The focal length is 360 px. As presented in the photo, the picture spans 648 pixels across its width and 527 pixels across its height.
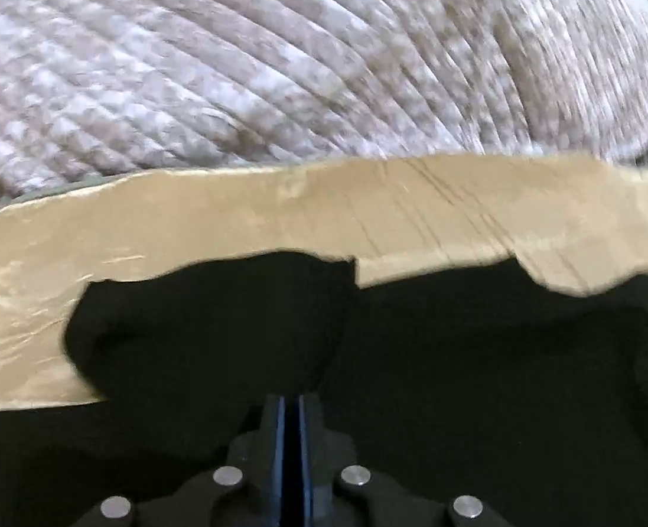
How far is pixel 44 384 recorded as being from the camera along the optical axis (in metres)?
0.138

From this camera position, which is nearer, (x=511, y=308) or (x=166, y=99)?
(x=511, y=308)

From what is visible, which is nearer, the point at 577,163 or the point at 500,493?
the point at 500,493

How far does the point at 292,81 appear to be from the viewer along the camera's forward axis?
35.1 centimetres

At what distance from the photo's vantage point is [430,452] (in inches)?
5.16

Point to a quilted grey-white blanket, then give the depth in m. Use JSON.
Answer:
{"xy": [206, 49], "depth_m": 0.330}

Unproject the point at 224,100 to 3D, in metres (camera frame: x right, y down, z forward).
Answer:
(-0.100, -0.176, 0.348)

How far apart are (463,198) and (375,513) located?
286mm

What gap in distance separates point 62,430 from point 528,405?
9.00 inches

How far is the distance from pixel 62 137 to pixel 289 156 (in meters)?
0.267

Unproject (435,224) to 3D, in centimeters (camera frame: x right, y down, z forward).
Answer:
(8.5, -3.1, 26.6)

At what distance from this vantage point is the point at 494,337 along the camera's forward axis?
18.4 cm

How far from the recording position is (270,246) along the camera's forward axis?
9.38 inches

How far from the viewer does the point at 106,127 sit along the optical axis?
32.6 cm

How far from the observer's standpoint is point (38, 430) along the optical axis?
0.115 m

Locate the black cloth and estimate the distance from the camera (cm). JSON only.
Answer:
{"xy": [531, 375], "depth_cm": 17.0}

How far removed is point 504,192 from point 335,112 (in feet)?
0.665

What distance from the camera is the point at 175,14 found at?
0.309 m

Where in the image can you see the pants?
[206,321]

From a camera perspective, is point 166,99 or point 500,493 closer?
point 500,493
